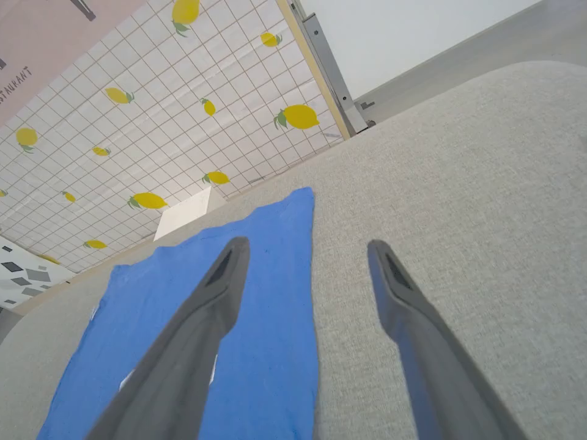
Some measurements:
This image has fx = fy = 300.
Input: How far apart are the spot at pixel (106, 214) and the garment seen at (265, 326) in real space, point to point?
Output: 39.9 inches
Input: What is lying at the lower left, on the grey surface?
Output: It is a piece of blue fabric, possibly a garment.
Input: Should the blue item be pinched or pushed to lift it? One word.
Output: Pinched
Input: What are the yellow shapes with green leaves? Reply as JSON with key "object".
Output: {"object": "printed lemons"}
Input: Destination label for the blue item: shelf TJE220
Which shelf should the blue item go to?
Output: Shelf TJE220
